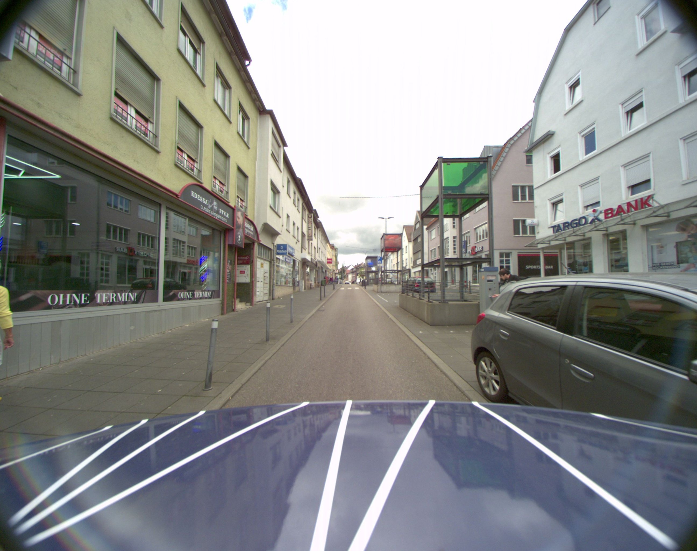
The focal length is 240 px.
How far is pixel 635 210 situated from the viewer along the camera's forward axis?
993 cm

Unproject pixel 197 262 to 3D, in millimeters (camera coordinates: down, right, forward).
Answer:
(-2235, -21763, 35051)

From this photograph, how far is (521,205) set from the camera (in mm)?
21141

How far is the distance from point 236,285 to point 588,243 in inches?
736

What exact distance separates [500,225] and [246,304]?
21090 mm

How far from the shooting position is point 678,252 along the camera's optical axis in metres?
9.35

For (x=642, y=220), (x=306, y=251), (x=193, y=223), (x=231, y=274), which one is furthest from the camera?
(x=306, y=251)

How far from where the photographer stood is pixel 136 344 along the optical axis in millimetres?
5360

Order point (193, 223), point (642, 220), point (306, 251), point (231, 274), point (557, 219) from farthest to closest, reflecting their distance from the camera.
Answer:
1. point (306, 251)
2. point (557, 219)
3. point (642, 220)
4. point (231, 274)
5. point (193, 223)

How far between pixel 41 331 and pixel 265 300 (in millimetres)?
10180

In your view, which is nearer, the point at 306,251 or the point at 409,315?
the point at 409,315

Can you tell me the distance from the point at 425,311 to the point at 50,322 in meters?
7.93

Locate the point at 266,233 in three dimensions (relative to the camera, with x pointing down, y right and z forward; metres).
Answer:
(-2.49, -4.62, 13.54)

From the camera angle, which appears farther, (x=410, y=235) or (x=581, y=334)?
(x=410, y=235)

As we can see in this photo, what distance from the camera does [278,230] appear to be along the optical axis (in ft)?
46.0

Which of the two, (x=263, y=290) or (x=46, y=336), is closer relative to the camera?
(x=46, y=336)

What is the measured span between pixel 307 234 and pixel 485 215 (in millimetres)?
17660

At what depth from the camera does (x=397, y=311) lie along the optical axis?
36.1 feet

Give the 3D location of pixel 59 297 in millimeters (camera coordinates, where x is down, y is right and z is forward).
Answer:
(322, -4919, 4143)

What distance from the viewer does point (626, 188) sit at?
432 inches

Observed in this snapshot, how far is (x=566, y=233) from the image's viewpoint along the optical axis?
14.0 metres

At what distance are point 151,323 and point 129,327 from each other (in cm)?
56

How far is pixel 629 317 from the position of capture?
1557 millimetres
